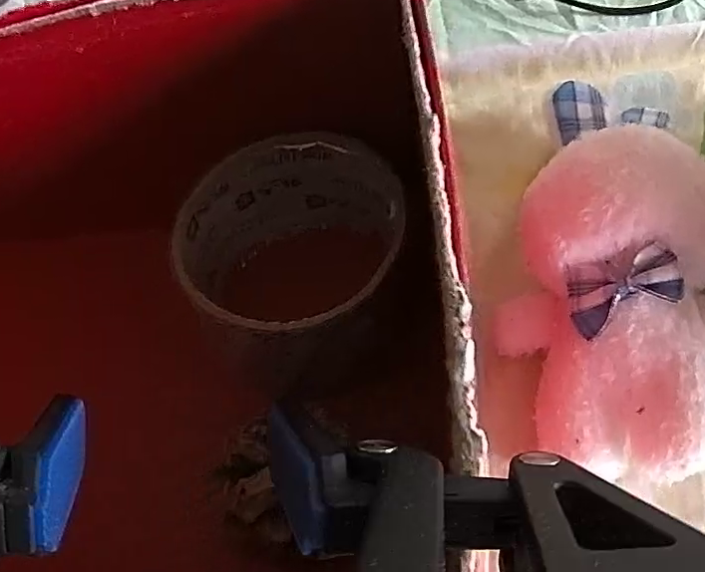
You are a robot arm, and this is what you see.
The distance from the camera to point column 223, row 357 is 276 millimeters.
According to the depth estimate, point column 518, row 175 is 320 millimeters from the camera.
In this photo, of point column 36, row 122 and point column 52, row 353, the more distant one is point column 52, row 353.
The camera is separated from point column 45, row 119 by 266 millimeters.
